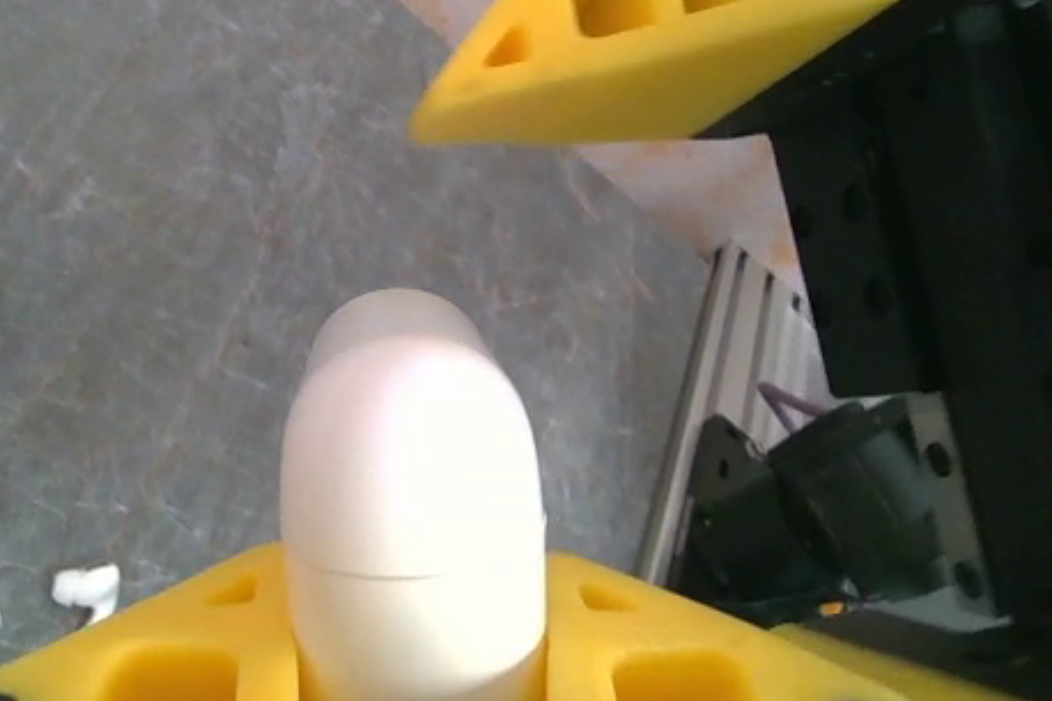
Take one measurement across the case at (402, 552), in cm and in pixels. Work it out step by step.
Actual size: about 2.0 cm
Edges: (285, 552), (545, 552)
Size in the image = 545 - 285 = 260 px
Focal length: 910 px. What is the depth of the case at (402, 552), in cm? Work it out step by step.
Depth = focal length * actual size / size in the image = 910 * 2.0 / 260 = 7.0 cm
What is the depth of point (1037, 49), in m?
0.130
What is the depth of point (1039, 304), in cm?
12.2
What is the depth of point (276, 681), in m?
0.064
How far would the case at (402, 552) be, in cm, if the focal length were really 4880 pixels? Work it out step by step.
Depth = focal length * actual size / size in the image = 4880 * 2.0 / 260 = 37.5 cm
